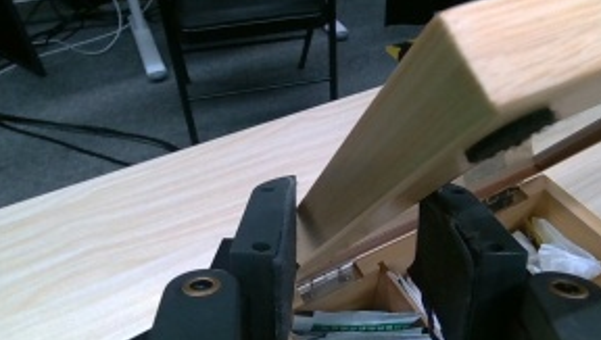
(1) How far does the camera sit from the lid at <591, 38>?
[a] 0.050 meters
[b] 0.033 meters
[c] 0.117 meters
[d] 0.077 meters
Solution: a
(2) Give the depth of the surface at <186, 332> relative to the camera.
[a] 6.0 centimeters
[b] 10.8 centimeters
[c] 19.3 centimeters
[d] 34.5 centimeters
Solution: a
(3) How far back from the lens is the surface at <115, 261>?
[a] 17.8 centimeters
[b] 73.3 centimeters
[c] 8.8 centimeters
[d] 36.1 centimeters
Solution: d
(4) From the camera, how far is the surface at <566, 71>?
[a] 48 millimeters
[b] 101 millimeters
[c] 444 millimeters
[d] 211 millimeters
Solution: a
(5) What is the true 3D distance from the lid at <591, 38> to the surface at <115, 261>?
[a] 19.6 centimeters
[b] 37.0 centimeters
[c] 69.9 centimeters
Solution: b
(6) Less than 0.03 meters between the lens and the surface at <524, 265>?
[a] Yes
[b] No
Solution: b
